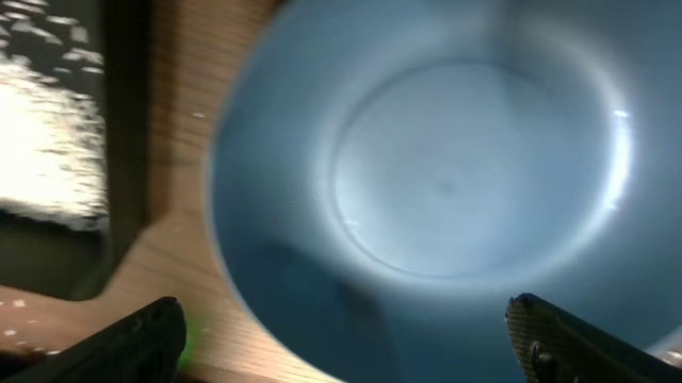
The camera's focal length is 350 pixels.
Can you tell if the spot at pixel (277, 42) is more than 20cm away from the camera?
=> Nope
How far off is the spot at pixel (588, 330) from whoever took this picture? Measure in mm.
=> 68mm
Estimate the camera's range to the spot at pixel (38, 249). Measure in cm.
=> 18.3cm
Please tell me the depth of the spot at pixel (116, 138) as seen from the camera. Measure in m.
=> 0.139m
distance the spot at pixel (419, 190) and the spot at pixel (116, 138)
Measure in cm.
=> 13.5cm
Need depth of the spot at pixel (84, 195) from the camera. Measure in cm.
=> 18.4cm
